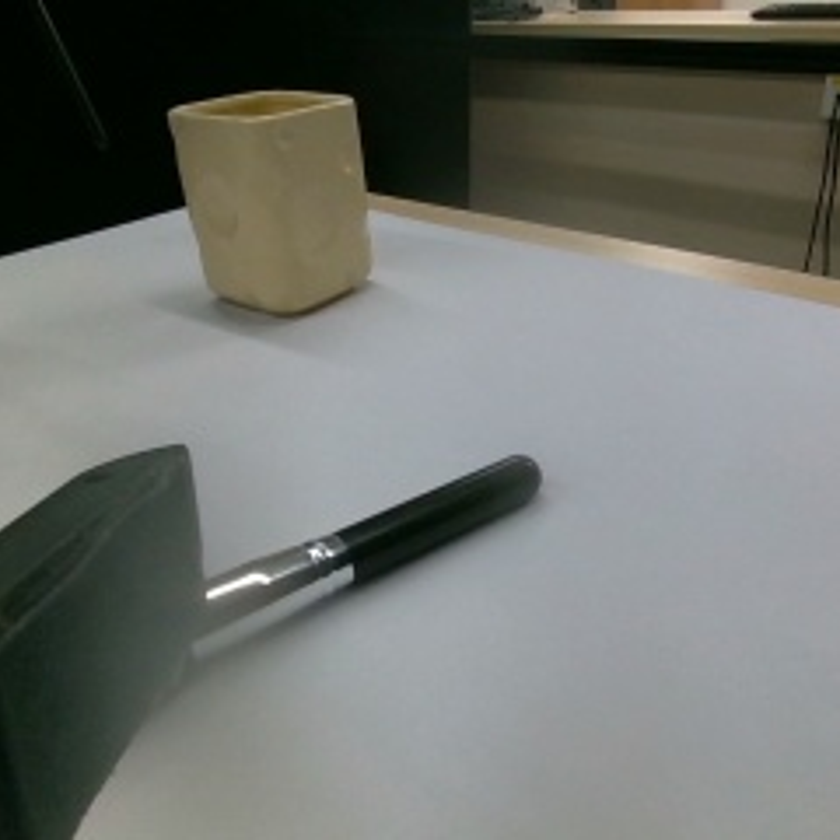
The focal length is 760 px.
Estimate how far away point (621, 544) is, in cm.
25.3
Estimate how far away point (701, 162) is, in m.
1.481
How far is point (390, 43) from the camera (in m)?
1.197
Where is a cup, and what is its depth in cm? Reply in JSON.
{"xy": [264, 145], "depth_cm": 38.0}
